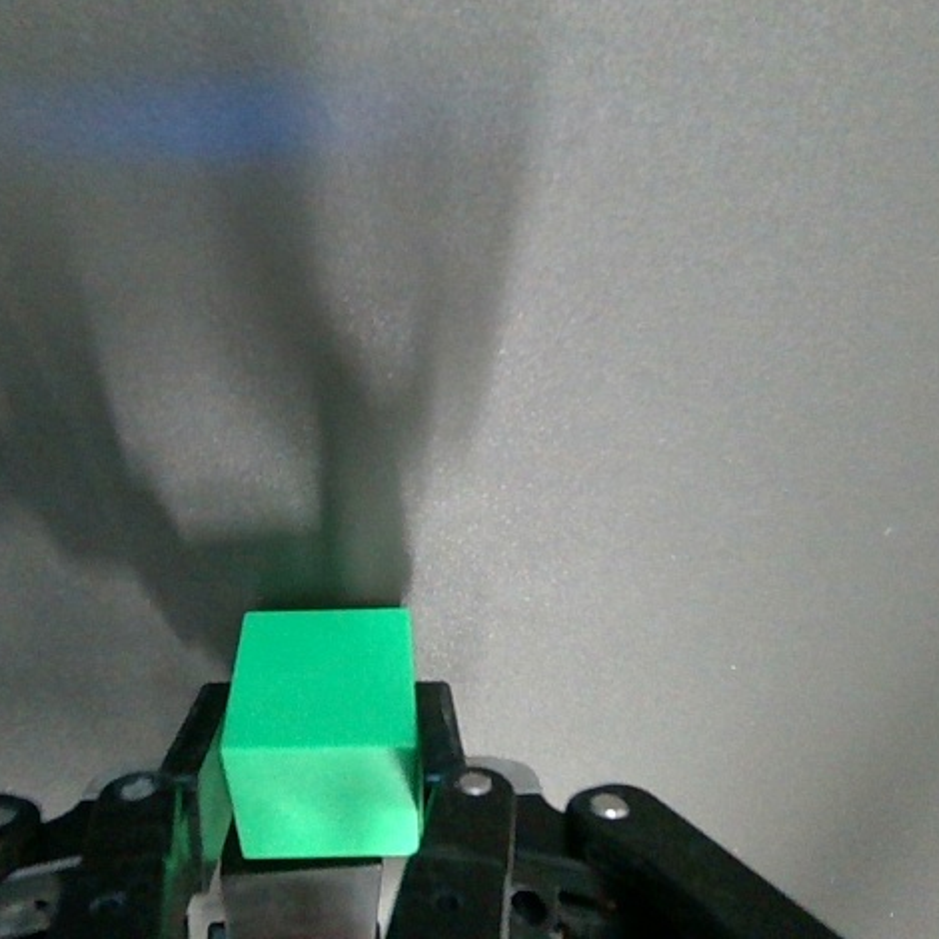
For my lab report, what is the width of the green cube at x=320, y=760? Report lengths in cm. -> 3.4 cm.
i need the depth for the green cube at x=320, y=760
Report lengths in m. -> 0.131 m.
